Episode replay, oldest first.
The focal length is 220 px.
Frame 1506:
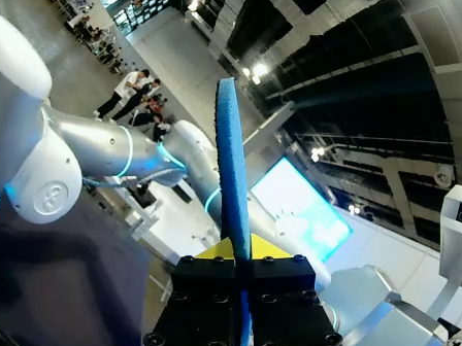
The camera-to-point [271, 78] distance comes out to 6.3 metres.
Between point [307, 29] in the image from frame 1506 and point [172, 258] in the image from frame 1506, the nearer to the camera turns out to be point [172, 258] in the image from frame 1506.
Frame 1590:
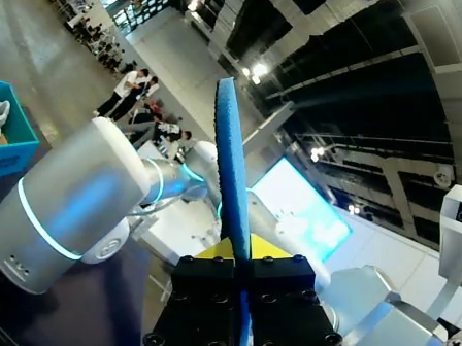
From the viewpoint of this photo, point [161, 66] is 6.8 metres away.
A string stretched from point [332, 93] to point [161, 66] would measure 5.7 metres.
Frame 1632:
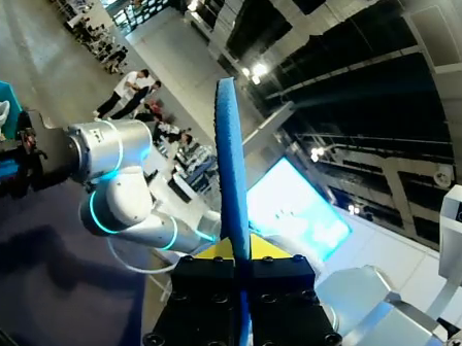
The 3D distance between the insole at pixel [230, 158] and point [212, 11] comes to 7.9 metres.
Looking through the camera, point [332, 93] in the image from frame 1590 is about 4.6 metres away.
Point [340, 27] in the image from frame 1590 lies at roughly 3.1 metres from the camera.
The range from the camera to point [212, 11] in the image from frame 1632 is 5.9 metres.
